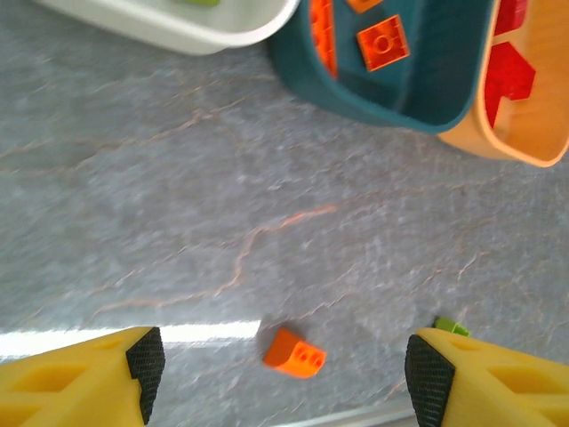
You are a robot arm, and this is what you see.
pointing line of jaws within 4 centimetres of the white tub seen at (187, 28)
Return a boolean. False
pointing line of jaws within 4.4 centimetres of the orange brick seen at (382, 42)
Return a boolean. False
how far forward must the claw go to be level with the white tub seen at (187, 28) 11.6 centimetres.
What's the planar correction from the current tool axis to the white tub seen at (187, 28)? Left 4.7 centimetres, up 7.9 centimetres.
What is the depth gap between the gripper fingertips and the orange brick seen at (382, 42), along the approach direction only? 24.5 centimetres.
